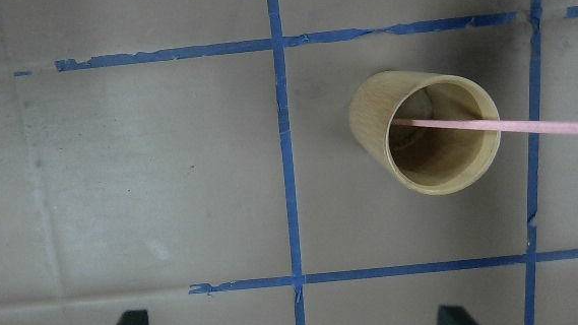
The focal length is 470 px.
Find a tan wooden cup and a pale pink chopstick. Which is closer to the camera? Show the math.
Tan wooden cup: at (434, 160), depth ≈ 38.4 cm
Pale pink chopstick: at (487, 125), depth ≈ 32.2 cm
Comparison: 32.2 < 38.4
Answer: pale pink chopstick
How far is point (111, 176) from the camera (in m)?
0.461
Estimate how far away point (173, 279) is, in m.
0.483
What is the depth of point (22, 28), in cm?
43.2
